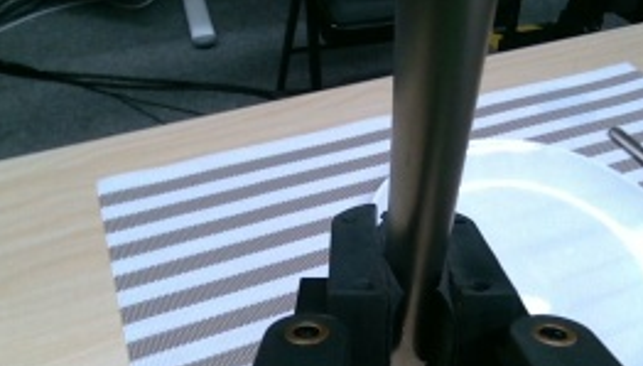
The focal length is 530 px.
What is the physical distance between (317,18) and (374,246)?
97.1cm

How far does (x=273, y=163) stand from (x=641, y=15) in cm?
146.1

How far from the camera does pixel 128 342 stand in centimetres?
27.5

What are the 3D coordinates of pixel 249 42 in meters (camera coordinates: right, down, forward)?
(-0.224, -0.435, 1.730)

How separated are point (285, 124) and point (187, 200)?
98mm

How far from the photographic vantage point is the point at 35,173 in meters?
0.366

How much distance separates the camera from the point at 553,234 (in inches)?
12.55

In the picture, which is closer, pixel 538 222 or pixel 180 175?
pixel 538 222

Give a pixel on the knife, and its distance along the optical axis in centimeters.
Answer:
(438, 116), 6.5 centimeters

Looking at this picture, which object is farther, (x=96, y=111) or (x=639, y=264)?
(x=96, y=111)

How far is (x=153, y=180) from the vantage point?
36.1 cm

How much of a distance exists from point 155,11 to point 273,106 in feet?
5.315

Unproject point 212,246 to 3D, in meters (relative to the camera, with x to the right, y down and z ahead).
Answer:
(-0.065, 0.039, 0.321)

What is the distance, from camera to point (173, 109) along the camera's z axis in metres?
1.496

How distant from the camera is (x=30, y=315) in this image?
0.288 m

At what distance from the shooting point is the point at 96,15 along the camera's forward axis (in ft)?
6.059

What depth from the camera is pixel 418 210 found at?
0.246ft

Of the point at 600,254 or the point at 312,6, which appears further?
the point at 312,6
